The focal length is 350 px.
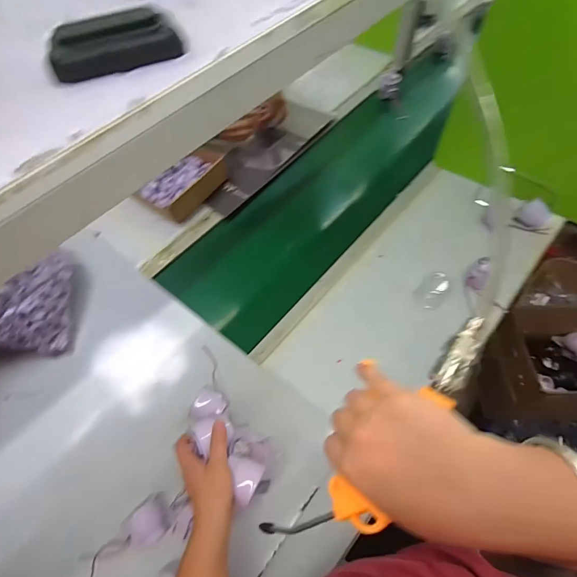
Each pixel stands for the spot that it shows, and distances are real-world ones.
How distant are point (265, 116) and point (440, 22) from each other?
739 millimetres

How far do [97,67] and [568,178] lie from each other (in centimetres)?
114.4

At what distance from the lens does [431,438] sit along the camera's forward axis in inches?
8.39

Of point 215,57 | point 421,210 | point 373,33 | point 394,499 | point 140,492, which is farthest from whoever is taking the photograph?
point 373,33

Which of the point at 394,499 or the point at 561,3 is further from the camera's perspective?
the point at 561,3

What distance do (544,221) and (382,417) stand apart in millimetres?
788

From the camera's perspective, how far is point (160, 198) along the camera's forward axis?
0.86 metres

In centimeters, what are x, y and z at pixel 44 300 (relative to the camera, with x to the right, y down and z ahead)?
(-47.8, 2.3, 66.0)

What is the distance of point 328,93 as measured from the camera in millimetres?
1089

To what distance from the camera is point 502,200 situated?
833 mm

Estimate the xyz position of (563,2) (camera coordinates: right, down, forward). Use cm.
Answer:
(66.4, -69.2, 88.7)

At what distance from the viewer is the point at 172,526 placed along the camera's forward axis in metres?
0.51

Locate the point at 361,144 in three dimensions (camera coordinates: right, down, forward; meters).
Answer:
(0.205, -0.407, 1.004)

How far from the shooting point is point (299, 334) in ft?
2.29

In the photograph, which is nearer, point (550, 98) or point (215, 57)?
point (215, 57)

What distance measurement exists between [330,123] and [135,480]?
1.00 metres

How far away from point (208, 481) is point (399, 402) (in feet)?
0.96

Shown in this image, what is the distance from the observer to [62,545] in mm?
507

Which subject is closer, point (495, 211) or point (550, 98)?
point (495, 211)

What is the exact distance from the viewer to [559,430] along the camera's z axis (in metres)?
1.12

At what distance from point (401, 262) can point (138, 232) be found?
0.68m

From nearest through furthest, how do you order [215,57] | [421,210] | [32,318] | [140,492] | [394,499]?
[394,499], [215,57], [140,492], [32,318], [421,210]

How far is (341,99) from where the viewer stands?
1077 mm
